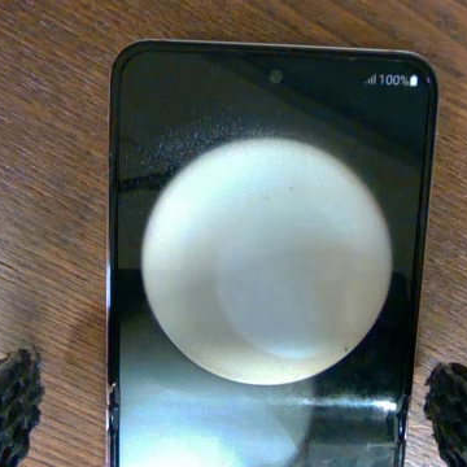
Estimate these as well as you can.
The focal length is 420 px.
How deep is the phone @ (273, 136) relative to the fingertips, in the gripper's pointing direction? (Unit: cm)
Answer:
2.8 cm.
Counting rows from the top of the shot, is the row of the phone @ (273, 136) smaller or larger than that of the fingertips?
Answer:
Smaller.
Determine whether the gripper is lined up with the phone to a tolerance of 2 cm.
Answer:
Nope.
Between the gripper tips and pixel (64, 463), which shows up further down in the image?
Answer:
Pixel (64, 463).
